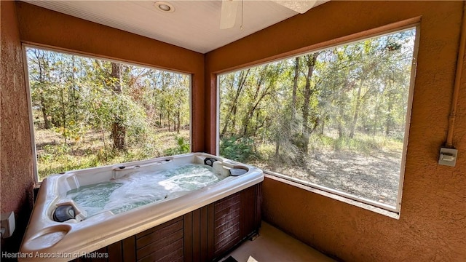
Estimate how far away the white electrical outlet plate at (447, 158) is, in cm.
108.5
